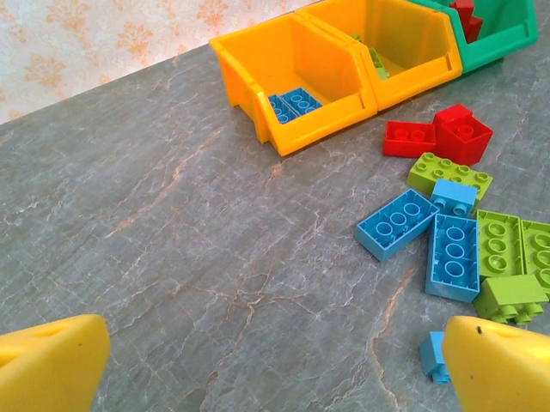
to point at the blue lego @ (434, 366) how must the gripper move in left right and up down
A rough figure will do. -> Roughly 10 cm right and 11 cm down.
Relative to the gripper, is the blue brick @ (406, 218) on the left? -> no
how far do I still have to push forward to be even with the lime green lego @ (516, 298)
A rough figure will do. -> Around 10 cm forward.
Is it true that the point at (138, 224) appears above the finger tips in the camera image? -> Yes.
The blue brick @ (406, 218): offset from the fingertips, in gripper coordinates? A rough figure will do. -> Go 11 cm right, 6 cm down and 18 cm forward.
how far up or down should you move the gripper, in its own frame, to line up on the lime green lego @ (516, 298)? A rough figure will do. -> Move the gripper 8 cm down.
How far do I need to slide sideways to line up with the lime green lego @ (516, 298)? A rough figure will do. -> Just about 16 cm right.
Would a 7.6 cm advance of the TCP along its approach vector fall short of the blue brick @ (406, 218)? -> yes
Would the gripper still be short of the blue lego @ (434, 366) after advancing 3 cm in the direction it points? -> yes
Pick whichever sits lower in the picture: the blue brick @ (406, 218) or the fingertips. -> In the picture, the fingertips appear lower than the blue brick @ (406, 218).
